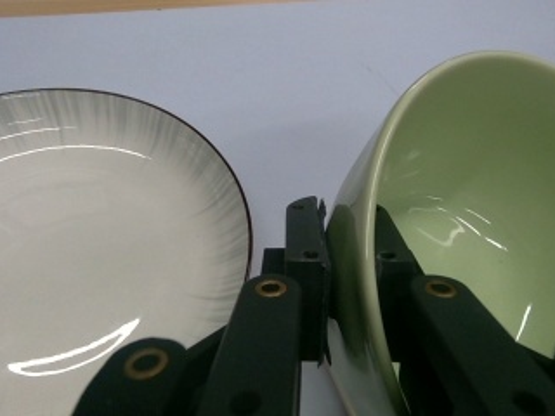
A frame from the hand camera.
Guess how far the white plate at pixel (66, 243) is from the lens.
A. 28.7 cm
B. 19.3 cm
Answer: B
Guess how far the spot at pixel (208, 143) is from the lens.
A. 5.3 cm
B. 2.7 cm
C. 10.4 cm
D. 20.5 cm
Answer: D
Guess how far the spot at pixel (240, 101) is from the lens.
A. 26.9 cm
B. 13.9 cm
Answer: A
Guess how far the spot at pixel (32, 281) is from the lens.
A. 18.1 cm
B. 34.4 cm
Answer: A
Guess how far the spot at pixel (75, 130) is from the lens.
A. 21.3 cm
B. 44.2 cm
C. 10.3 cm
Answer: A
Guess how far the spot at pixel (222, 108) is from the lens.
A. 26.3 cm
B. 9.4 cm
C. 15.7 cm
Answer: A
